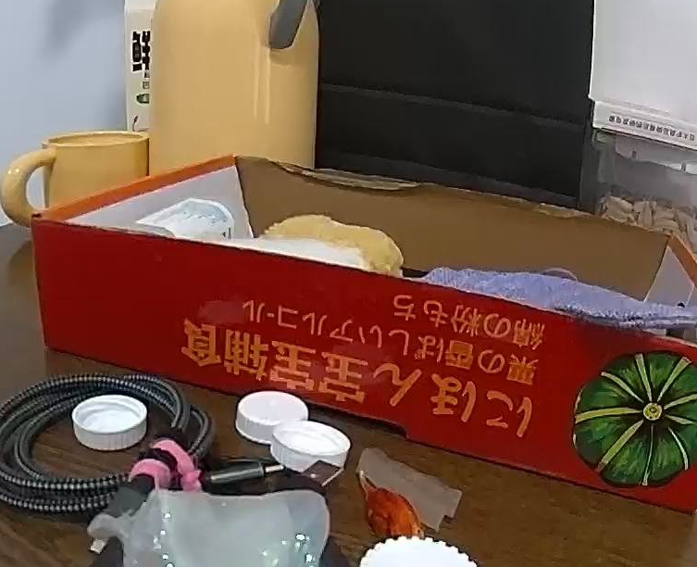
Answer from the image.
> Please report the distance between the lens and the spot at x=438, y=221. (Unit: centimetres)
48.1
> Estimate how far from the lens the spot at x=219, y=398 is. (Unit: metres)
0.299
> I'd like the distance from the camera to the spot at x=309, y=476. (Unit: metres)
0.231
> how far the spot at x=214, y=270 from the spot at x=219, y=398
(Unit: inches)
2.3
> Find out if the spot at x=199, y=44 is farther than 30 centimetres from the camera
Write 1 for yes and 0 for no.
1
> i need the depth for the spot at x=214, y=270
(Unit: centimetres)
28.2
